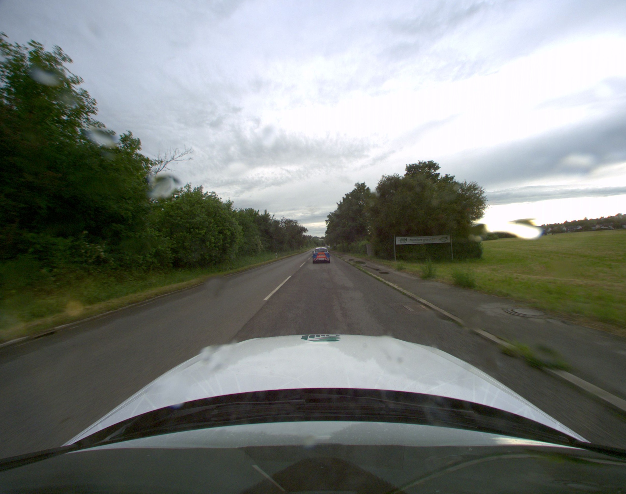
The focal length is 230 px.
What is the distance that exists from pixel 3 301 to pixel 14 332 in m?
3.41

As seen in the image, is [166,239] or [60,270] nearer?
[60,270]

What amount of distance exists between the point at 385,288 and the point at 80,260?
12329 millimetres

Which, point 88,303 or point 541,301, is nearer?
point 541,301

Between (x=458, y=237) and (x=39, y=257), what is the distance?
2447cm

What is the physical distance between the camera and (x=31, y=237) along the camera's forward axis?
26.9 ft

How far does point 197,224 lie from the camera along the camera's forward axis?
52.5ft

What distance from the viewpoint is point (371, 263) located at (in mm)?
20291

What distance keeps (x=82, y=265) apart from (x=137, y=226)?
10.7 feet

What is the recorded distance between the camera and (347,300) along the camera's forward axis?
6.81 m

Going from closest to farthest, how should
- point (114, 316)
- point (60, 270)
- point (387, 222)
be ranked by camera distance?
point (114, 316) < point (60, 270) < point (387, 222)

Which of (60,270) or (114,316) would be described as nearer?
(114,316)

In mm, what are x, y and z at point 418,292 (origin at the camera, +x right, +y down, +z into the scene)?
(3219, 1472, 7440)

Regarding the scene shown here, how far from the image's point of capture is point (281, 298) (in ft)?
24.0

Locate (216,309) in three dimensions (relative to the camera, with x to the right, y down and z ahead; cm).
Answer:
(-279, 173, 643)

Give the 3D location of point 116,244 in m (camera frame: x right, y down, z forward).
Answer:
(-10.46, -0.05, 12.20)

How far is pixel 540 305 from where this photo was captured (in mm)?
4928

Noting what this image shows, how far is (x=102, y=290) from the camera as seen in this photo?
10.1m

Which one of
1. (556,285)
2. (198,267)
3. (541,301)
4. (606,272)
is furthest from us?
(198,267)

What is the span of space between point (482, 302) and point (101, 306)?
10766mm

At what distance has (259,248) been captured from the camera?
38.7 m

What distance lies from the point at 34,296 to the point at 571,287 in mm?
16363

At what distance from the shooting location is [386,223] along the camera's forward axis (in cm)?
2035
